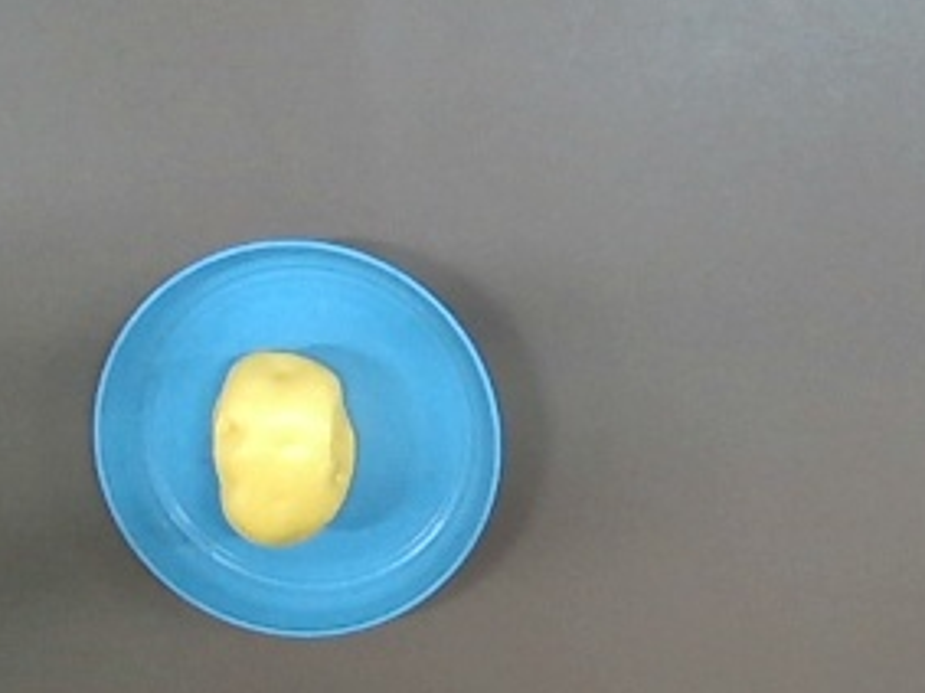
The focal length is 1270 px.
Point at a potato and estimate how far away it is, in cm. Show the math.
Position in the image: (285, 449)
Edges: (284, 351), (284, 547)
Apparent size = 547 - 351 = 196 px
Physical size ≈ 9.3 cm
Depth = focal length * physical size / apparent size = 1270 * 9.3 / 196 = 60.3 cm
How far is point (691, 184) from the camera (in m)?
0.613
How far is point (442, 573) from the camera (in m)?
0.625
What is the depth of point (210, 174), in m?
0.614
